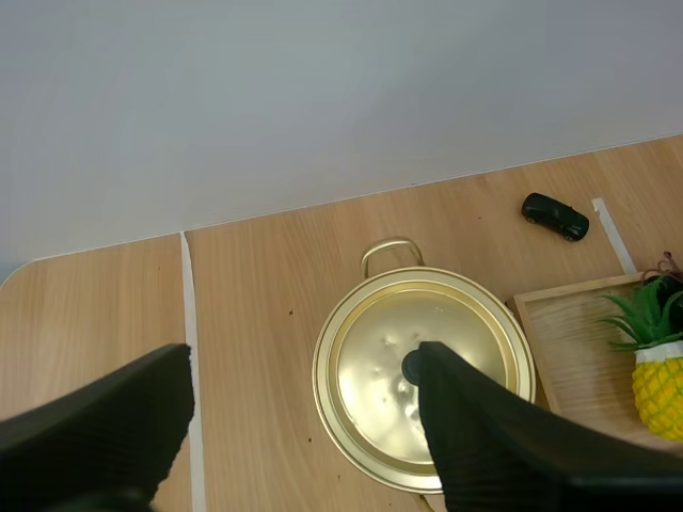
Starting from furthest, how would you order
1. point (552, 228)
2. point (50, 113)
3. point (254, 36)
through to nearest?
point (552, 228) → point (50, 113) → point (254, 36)

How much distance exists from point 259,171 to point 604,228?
0.36 metres

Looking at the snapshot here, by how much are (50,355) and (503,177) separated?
52.8 cm

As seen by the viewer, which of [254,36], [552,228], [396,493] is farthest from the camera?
[552,228]

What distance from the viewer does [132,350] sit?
429mm

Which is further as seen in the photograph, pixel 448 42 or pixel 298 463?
pixel 298 463

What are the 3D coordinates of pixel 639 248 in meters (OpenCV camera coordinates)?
(0.302, -0.003, 0.425)

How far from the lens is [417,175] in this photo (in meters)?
0.46

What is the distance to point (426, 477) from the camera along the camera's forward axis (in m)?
0.30

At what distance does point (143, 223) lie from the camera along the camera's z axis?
45.0 cm

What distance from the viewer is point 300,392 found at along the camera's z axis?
0.40 metres

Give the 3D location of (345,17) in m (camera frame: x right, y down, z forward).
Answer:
(-0.001, -0.146, 0.258)

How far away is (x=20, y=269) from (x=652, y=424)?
65.0 centimetres

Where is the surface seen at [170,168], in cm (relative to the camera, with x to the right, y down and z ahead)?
(-15.7, -7.4, 36.9)

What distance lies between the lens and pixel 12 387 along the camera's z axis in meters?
0.42

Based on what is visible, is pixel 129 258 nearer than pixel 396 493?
No

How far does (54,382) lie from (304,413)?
0.864ft

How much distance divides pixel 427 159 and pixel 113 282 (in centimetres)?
36.8

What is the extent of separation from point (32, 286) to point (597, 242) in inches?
24.46

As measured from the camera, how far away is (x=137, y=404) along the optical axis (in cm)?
8.7

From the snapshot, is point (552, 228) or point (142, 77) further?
point (552, 228)

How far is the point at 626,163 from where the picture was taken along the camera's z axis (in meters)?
0.46

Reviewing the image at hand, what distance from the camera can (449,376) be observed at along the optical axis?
92 mm
